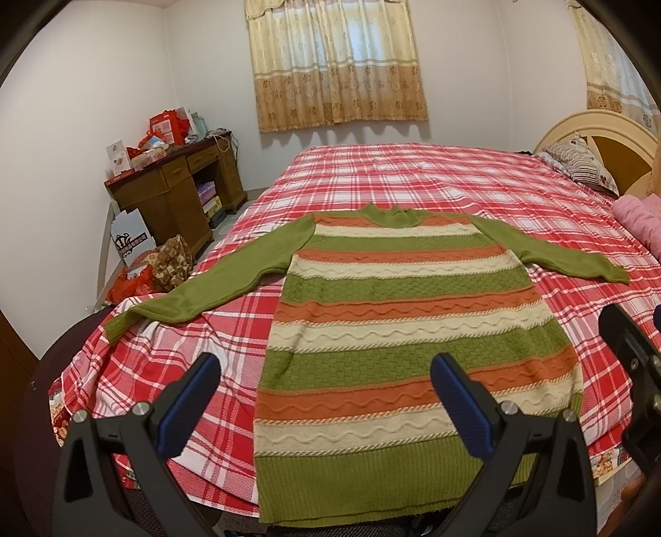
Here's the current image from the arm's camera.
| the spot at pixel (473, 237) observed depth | 0.43 m |
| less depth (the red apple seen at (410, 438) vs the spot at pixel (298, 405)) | not in view |
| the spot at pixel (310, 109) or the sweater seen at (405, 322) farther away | the spot at pixel (310, 109) |
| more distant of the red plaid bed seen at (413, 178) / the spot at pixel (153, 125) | the spot at pixel (153, 125) |
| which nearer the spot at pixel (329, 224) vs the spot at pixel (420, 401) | the spot at pixel (420, 401) |
